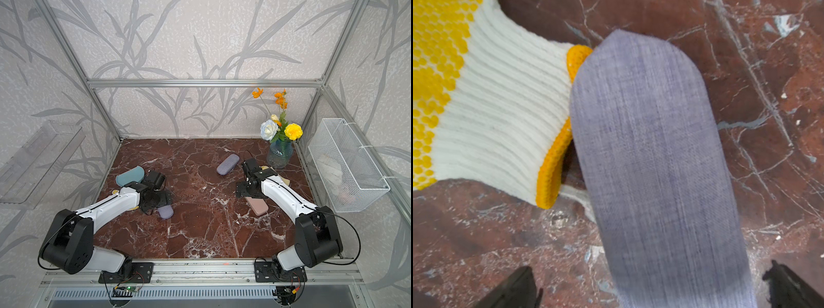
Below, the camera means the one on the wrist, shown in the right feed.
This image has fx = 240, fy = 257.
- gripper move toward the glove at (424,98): Left 10 cm, up 6 cm, forward 4 cm
